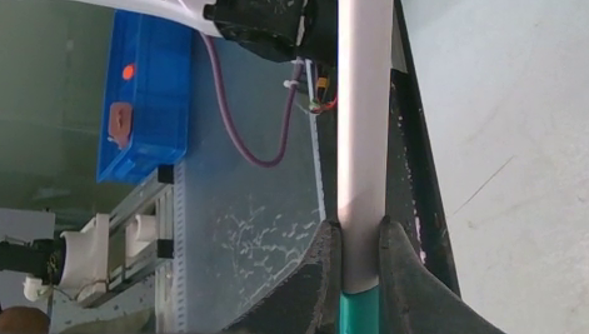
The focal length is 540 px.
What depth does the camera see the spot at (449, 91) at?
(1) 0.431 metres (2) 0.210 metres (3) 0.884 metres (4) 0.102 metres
1
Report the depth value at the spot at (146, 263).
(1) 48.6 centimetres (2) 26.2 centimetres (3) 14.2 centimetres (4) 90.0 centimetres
4
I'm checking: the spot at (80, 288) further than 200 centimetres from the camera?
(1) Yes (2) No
2
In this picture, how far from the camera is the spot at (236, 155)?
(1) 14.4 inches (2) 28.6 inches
2
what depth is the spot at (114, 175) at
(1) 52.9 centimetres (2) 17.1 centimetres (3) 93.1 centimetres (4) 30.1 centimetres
3
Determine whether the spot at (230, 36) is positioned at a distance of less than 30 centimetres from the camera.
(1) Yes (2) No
2
